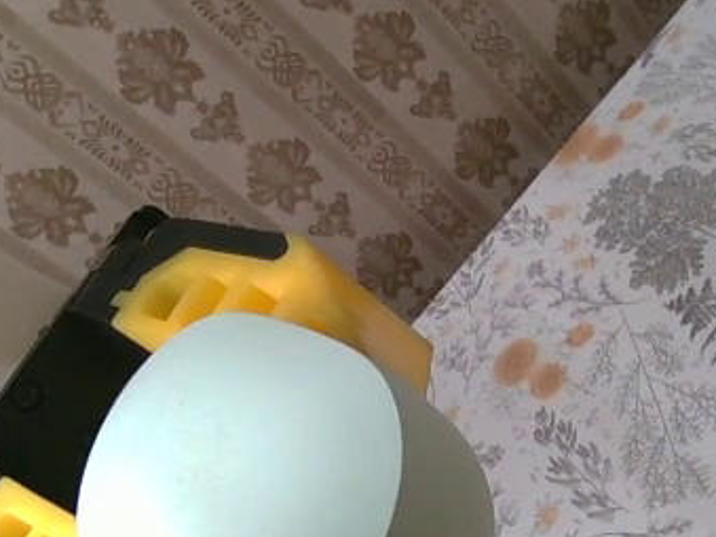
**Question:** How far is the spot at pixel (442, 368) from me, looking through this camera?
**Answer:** The spot at pixel (442, 368) has a depth from the camera of 0.667 m.

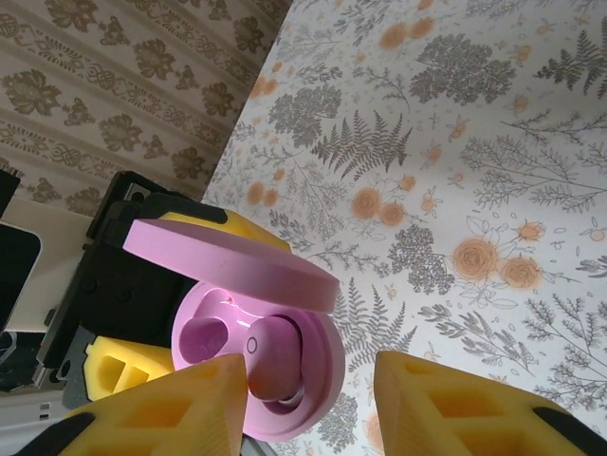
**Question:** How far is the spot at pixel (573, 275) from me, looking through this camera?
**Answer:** The spot at pixel (573, 275) has a depth from the camera of 0.303 m.

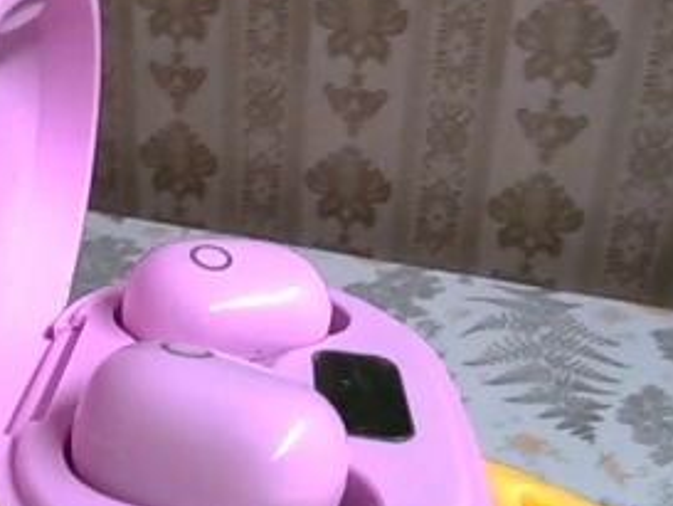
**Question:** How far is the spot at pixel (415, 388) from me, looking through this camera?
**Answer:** The spot at pixel (415, 388) has a depth from the camera of 0.088 m.

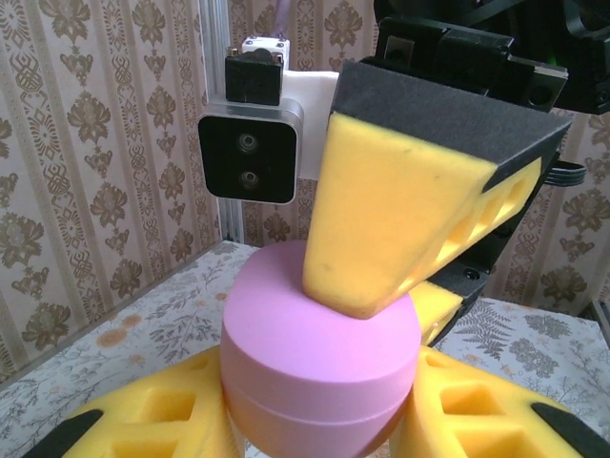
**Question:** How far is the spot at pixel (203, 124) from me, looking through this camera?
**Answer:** The spot at pixel (203, 124) has a depth from the camera of 0.150 m.

